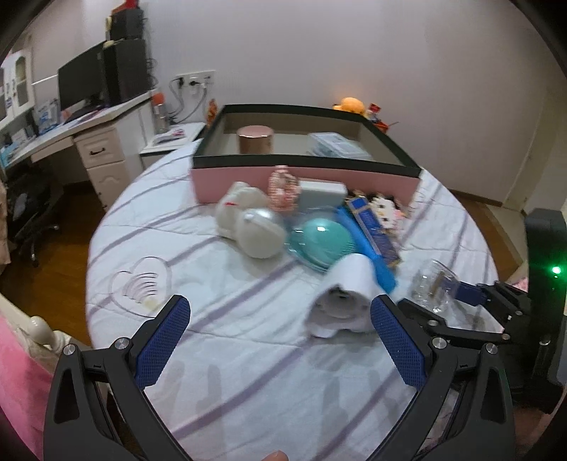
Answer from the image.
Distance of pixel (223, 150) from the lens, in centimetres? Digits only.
33.1
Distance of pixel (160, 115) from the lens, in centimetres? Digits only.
103.4
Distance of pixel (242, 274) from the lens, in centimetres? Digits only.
17.9
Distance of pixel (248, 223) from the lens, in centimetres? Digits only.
16.7
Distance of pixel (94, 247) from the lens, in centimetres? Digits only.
18.5
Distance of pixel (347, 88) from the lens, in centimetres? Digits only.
110.7
